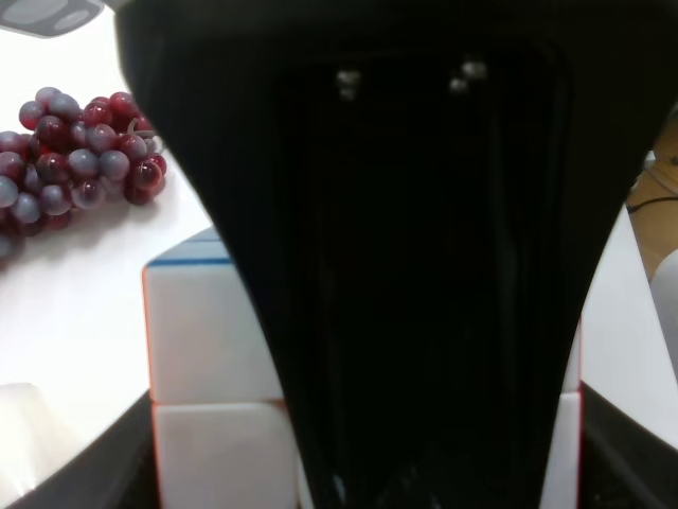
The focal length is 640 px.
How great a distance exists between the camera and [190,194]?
16.80 inches

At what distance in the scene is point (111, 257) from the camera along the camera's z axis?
1.340 ft

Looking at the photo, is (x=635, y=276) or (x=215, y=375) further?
(x=635, y=276)

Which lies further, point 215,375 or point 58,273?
point 58,273

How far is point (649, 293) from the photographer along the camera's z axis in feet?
1.201

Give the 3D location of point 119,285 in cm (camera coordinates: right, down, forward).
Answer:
(-13.7, 1.8, 39.9)

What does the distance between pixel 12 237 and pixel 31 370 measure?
90 mm

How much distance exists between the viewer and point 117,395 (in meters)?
0.367

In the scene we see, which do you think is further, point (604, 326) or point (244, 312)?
point (604, 326)

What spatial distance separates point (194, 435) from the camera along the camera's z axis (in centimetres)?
8.5

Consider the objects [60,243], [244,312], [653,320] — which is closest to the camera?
[244,312]

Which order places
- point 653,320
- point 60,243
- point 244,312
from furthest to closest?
point 60,243
point 653,320
point 244,312

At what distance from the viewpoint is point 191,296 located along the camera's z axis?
8.2 centimetres

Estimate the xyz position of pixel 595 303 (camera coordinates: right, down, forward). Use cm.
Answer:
(14.2, 2.7, 36.4)

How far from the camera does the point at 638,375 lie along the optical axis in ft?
1.128

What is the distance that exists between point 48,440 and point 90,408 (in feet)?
0.085

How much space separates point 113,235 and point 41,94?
9.6 centimetres

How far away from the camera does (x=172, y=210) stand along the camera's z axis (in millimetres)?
421

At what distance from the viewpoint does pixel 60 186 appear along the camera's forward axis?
38.1cm

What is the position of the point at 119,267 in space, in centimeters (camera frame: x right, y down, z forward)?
(-13.9, 0.7, 40.5)

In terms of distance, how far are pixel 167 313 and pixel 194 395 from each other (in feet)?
0.037

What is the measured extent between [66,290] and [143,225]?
0.061m
